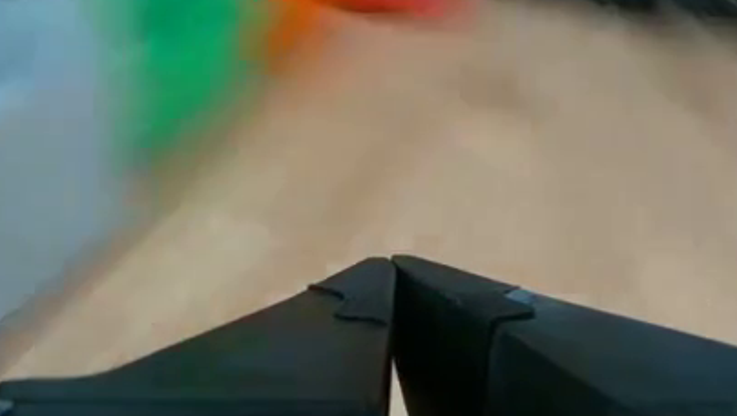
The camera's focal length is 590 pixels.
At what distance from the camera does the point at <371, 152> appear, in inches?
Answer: 15.1 in
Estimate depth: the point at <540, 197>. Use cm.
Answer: 35.3 cm
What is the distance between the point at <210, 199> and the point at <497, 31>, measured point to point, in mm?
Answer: 356 mm
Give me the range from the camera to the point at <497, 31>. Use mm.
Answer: 568 mm
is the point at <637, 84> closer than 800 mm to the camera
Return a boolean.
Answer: true
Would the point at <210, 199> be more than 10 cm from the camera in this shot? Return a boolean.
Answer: true
